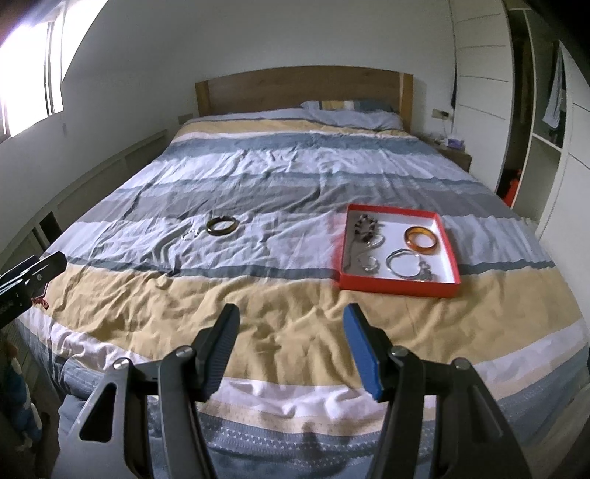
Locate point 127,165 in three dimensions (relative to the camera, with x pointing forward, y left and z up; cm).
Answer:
(141.5, 135.0, 67.5)

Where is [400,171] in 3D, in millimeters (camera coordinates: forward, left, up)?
(709, -387, 271)

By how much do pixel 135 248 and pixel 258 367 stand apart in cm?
41.0

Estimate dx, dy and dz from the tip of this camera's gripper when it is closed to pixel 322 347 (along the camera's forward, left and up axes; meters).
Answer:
(0.140, -0.038, -0.092)

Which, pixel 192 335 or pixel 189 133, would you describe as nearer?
pixel 192 335

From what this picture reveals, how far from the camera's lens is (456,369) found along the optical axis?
2.38 inches

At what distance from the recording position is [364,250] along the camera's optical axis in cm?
41.4

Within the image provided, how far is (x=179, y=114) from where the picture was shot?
172.0 centimetres

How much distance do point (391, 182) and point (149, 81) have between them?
2.215 m

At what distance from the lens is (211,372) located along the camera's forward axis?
7.1 centimetres

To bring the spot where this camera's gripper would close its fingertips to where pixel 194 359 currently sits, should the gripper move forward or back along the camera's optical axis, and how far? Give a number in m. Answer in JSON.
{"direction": "back", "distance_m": 0.057}

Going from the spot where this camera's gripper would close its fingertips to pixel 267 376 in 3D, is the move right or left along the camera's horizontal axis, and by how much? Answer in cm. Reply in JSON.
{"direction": "left", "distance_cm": 3.0}

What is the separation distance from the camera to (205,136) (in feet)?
4.231

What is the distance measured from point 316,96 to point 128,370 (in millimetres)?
1947

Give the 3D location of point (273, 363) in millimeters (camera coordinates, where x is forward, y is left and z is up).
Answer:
(255, 23, -144)

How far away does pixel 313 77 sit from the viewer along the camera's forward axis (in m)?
1.426

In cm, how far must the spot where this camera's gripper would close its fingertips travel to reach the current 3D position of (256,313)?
20.3

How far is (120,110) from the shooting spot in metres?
1.148

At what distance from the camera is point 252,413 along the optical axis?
0.198 metres

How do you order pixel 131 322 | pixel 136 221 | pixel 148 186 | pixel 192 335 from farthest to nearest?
1. pixel 148 186
2. pixel 136 221
3. pixel 131 322
4. pixel 192 335

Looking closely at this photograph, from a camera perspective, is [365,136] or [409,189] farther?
[365,136]

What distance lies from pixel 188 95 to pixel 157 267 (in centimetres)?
199.7

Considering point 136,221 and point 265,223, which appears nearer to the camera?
point 265,223

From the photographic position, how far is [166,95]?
5.132ft

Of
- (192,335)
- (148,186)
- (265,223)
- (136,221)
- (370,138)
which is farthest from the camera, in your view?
(370,138)

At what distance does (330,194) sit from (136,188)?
2.589ft

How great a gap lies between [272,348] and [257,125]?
1446 mm
